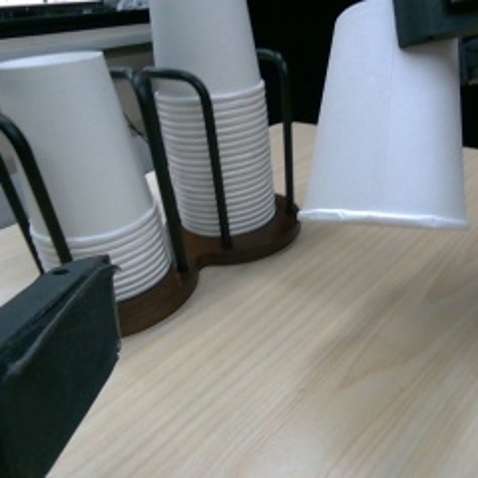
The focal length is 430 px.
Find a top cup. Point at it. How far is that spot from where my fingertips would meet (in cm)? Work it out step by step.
Where the fingertips would meet: pixel (317, 267), depth ≈ 11.4 cm
Top cup: pixel (202, 38), depth ≈ 25.5 cm
Forward = object depth - fingertip depth = 25.5 - 11.4 = 14.1 cm
Right of the fingertips ≈ -5.6 cm
Down from the fingertips ≈ -12.6 cm
Straight-line distance = √(forward² + right² + down²) = √(14.1² + (-5.6)² + (-12.6)²) = 19.7 cm
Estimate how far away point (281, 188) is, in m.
0.422
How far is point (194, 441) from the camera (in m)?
0.183
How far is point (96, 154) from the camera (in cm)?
22.2
